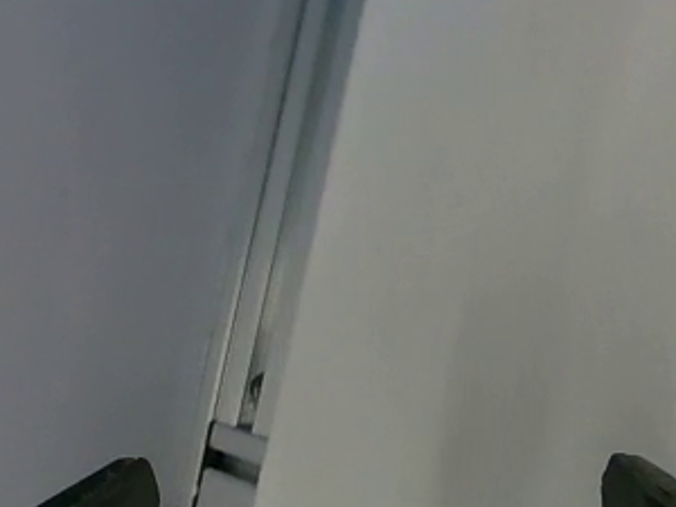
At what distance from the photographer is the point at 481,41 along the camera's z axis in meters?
0.283

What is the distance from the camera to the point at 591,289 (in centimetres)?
24.7

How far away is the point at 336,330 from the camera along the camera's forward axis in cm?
29.5

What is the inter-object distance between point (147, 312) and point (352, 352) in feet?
0.351

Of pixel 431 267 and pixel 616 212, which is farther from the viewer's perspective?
pixel 431 267

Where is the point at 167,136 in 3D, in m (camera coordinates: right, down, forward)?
(-0.067, -0.045, 0.358)

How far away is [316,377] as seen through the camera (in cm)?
29.7

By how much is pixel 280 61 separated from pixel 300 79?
1.3 centimetres

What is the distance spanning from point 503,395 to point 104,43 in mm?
196

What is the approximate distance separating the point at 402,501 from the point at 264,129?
0.146 meters

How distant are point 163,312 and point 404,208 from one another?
0.392ft

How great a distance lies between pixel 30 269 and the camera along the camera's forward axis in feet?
1.054

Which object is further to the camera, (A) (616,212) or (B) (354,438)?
(B) (354,438)

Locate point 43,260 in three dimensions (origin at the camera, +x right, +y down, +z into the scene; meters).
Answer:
(-0.107, 0.003, 0.325)

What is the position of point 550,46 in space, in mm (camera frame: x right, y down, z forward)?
(64, -61, 269)

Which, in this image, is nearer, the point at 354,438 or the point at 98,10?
the point at 354,438

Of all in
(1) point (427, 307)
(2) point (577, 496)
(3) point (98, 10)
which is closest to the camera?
(2) point (577, 496)

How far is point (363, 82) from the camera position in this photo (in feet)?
1.007

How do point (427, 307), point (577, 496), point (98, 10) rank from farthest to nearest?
1. point (98, 10)
2. point (427, 307)
3. point (577, 496)

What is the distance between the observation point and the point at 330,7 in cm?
32.3

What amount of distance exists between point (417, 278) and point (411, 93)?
2.41 inches

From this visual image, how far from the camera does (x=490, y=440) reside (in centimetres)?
25.6

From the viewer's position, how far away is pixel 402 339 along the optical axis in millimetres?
280
